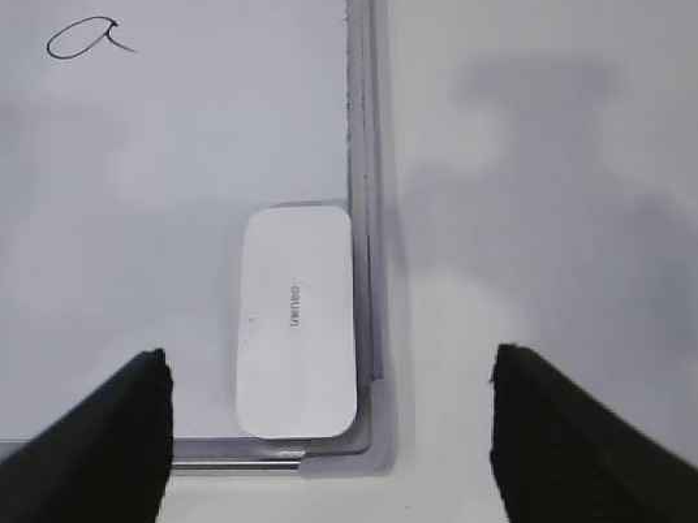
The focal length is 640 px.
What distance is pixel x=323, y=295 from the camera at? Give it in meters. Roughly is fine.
0.34 meters
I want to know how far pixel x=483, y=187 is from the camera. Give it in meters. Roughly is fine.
0.41 meters
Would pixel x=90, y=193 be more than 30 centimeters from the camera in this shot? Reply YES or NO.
YES
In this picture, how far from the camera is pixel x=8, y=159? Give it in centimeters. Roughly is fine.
44 centimeters
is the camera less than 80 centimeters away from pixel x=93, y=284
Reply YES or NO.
YES
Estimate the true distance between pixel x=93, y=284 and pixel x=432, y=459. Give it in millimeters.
226 millimeters
